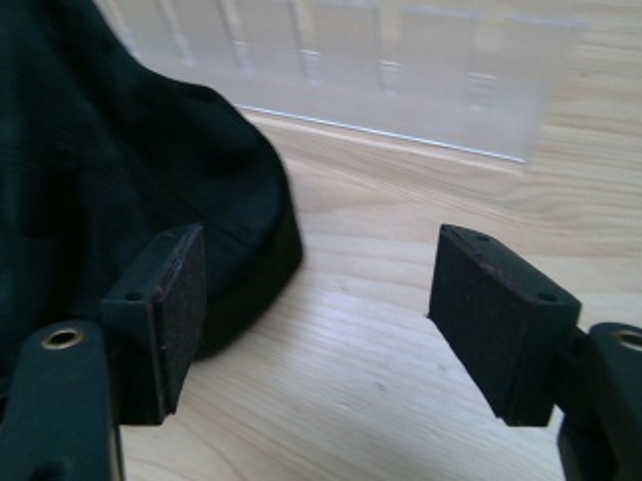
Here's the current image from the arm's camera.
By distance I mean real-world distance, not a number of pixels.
I'm wondering how far the spot at pixel (219,333) is from the spot at pixel (227,253).
3.1 centimeters
Is the spot at pixel (488,383) at less than 20 centimeters from the camera? Yes or no?
yes
Work out how far the spot at pixel (227,253) is from the camera's viewpoint.
14.5 centimeters
Out of the spot at pixel (303,345) and the spot at pixel (476,311), which one is the farther away?
the spot at pixel (303,345)
distance camera the spot at pixel (219,333)
15.5 centimeters
I need the actual distance from the spot at pixel (488,383) to the spot at pixel (317,29), not the on-screen one.
16.5 centimeters
